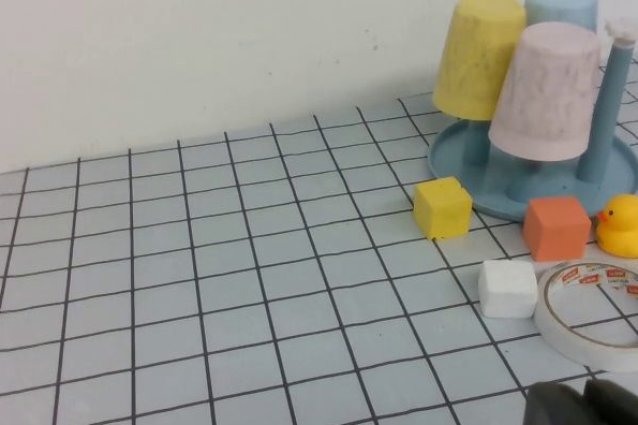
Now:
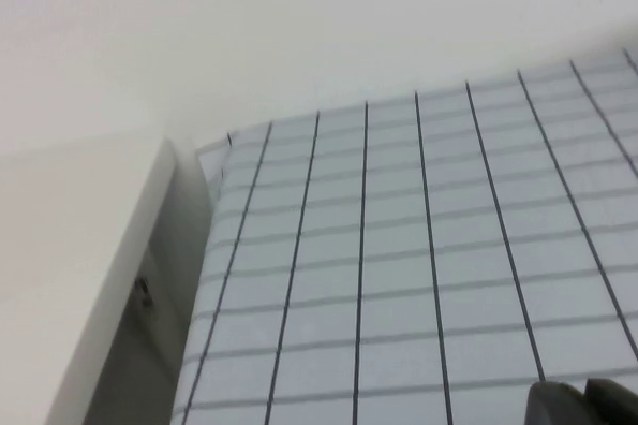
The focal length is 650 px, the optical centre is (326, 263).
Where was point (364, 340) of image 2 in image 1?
[139, 414]
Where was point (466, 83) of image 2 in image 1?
[225, 133]
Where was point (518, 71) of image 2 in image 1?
[270, 123]
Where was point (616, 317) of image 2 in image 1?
[353, 371]
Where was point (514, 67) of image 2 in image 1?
[267, 118]
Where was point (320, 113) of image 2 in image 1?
[80, 159]
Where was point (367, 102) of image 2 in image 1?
[130, 149]
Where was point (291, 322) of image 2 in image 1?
[64, 401]
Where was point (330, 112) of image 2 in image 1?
[92, 159]
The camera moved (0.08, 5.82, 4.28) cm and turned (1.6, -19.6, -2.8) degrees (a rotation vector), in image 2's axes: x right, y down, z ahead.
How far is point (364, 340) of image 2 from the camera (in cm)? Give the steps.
In image 1: (139, 414)
Lens distortion: small
With the camera's turn undone = (139, 414) rotated by (-1.6, 19.6, 2.8) degrees = (358, 423)
Disparity in y = 423 - 340 = 83 px
Pixels from centre = 423 - 263 = 160 px
Depth = (focal length · move down - pixels from centre · move ahead) / disparity = (650 · 5.82 - 160 · 4.28) / 83 = (3783 - 684.8) / 83 = 3098.2 / 83 = 37.3 cm
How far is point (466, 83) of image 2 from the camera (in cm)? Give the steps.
In image 1: (225, 133)
Lens distortion: small
With the camera's turn undone = (225, 133) rotated by (-1.6, 19.6, 2.8) degrees = (456, 152)
Disparity in y = 152 - 83 = 69 px
Pixels from centre = 152 - 263 = -111 px
Depth = (focal length · move down - pixels from centre · move ahead) / disparity = (650 · 5.82 - (-111) · 4.28) / 69 = (3783 - (-475.08)) / 69 = 4258.08 / 69 = 61.7 cm
